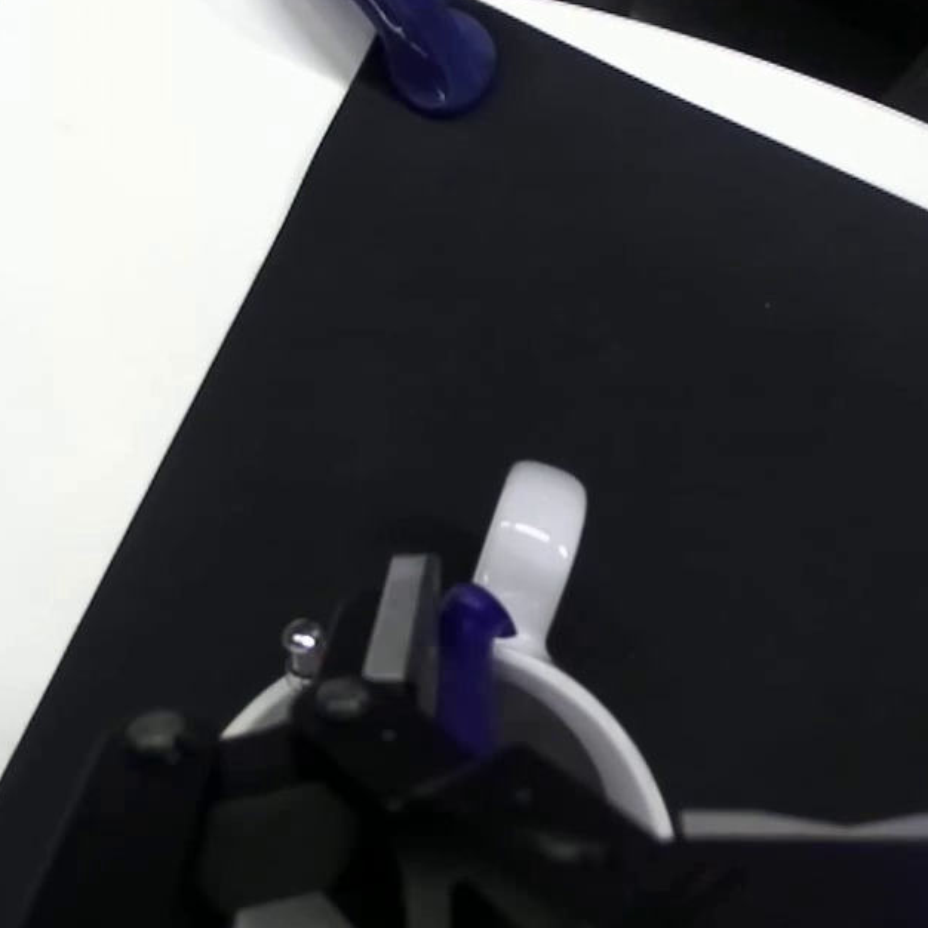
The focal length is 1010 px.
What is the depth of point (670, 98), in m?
0.292
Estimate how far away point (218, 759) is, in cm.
10.8
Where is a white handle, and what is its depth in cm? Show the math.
Pixel: (537, 522)
Edge pixels: (484, 544), (569, 569)
Size in pixels = √((569 − 484)² + (569 − 544)²) = 89 px
True size ≈ 1.7 cm
Distance = focal length × true size ÷ size in pixels = 1010 × 1.7 ÷ 89 = 19.3 cm
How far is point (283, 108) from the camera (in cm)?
28.8
